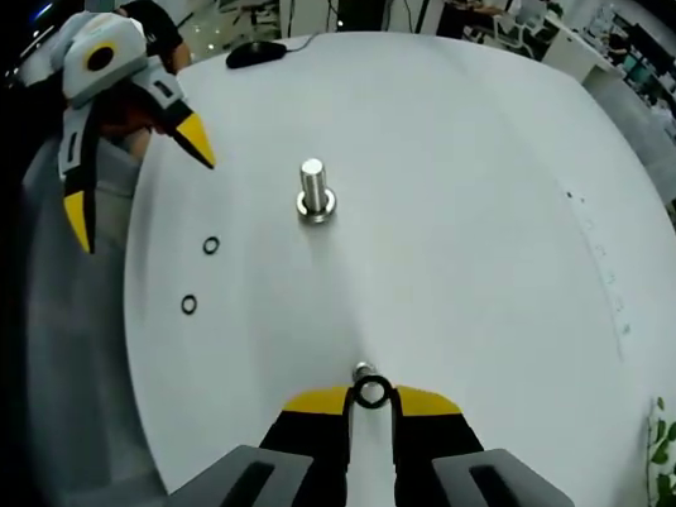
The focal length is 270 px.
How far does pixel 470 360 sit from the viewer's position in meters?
0.200

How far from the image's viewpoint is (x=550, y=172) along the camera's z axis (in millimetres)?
290

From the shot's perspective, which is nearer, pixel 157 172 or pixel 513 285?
pixel 513 285

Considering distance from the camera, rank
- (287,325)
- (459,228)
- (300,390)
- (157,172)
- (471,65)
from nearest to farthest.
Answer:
(300,390) → (287,325) → (459,228) → (157,172) → (471,65)

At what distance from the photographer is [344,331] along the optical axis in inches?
8.33

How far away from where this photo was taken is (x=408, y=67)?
0.368 meters

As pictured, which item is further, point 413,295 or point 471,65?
point 471,65

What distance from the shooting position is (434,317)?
0.215m

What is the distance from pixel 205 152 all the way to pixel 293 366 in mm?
181

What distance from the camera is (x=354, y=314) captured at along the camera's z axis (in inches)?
8.55

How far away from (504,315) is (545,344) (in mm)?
62

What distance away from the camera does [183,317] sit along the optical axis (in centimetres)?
21.5

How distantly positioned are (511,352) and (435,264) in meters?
0.113

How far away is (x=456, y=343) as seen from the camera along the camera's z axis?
20.6 cm

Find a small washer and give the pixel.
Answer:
[370,392]

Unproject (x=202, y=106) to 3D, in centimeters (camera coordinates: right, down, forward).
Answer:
(-21.1, -22.6, 33.1)

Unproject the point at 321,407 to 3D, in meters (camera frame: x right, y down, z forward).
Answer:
(-0.006, 0.051, 0.079)

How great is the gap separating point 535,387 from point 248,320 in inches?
10.98
